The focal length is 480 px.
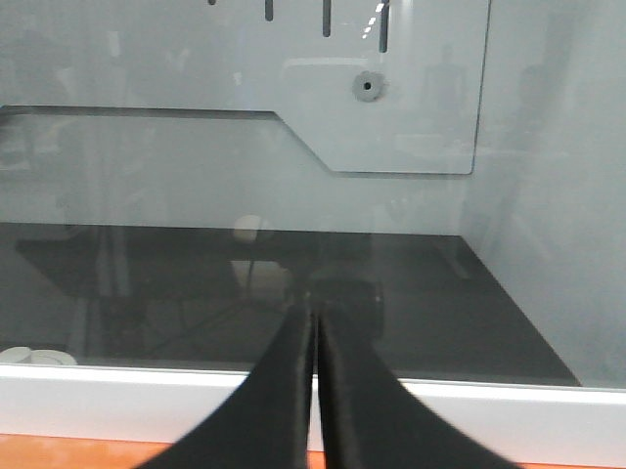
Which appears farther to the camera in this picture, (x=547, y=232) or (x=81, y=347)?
(x=547, y=232)

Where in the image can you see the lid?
(36, 357)

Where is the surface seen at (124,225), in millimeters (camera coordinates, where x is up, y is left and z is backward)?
(-14, 386, -1003)

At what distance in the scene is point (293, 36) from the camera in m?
0.863

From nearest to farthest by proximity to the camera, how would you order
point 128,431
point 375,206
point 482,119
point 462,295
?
point 128,431, point 462,295, point 482,119, point 375,206

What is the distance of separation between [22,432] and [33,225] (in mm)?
872

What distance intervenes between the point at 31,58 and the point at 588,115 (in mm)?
926

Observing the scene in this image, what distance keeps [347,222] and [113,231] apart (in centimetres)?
46.7

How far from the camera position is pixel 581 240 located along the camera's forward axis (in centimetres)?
60.4

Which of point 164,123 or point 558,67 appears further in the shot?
point 164,123

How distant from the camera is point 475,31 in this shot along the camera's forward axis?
2.784 ft

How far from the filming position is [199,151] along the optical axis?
3.115ft

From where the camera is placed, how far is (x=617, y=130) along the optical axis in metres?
0.551

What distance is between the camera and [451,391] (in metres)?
0.228

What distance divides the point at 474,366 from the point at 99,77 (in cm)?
80.2

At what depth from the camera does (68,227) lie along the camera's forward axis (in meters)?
0.995

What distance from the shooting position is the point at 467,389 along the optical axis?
0.229 meters

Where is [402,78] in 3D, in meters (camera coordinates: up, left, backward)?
(0.254, -0.164, -0.877)
